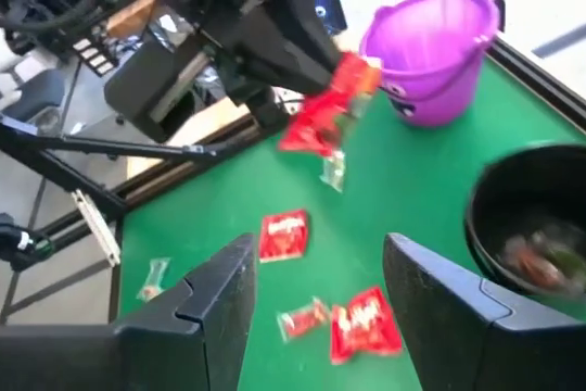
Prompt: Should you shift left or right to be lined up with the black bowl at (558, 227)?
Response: right

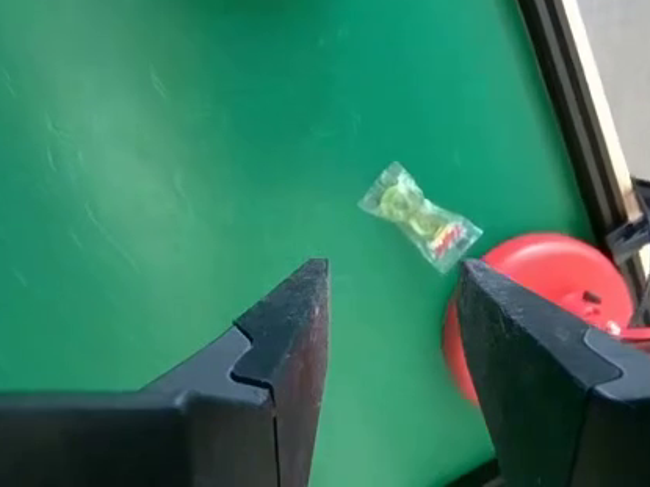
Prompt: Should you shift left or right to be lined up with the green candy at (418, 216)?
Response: right

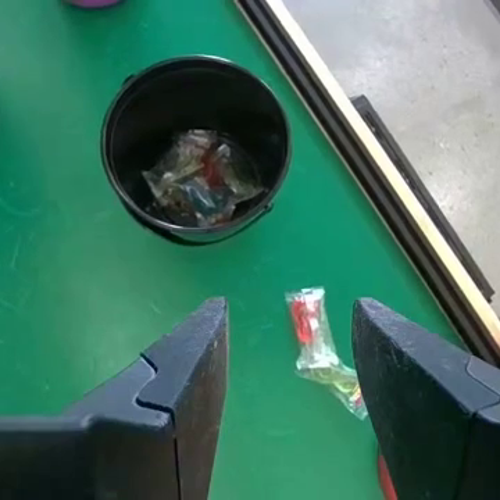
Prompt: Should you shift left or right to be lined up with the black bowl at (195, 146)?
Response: left

